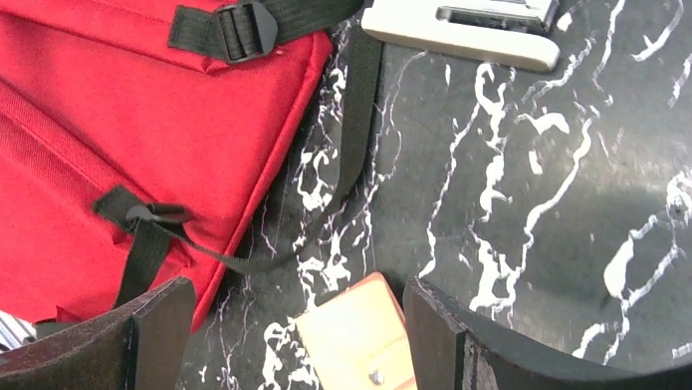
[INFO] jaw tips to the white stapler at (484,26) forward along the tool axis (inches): 5
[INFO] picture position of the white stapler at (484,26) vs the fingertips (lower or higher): higher
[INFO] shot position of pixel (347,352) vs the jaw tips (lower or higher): lower
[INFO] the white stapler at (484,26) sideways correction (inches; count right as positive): 4
